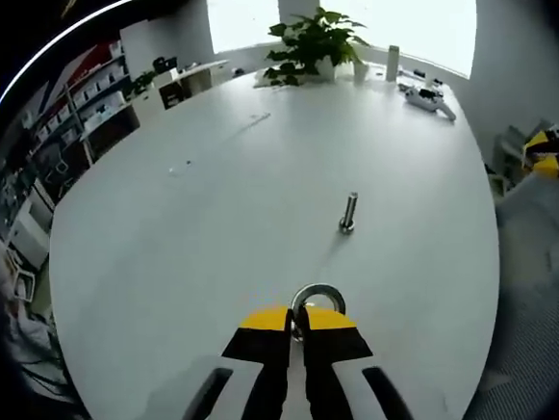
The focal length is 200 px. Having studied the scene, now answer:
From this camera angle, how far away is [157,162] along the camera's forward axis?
1.398 feet

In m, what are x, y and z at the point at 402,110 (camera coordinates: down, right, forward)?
(-0.324, 0.384, 0.503)

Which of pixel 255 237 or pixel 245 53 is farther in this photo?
pixel 245 53

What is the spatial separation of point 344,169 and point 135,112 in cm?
285.0

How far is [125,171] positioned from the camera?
1.436 ft

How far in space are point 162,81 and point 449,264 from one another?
334.4 cm

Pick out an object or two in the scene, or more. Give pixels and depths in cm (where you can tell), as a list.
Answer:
- small bolt (347, 214): 21.5 cm
- white table (213, 223): 27.1 cm
- steel washer (318, 297)
- potted plant (312, 41)

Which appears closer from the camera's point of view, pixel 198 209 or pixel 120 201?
pixel 198 209

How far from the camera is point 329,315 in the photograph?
0.088 metres

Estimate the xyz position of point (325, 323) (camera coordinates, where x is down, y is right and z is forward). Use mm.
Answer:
(51, 20, 81)

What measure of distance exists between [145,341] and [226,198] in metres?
0.233

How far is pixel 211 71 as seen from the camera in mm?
2522

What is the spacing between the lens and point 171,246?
254 mm

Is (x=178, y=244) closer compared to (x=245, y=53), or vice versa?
(x=178, y=244)

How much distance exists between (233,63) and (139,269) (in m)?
4.124

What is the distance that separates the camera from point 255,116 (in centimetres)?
51.0

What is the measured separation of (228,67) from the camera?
8.805 feet

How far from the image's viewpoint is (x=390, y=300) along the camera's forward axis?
0.174 meters
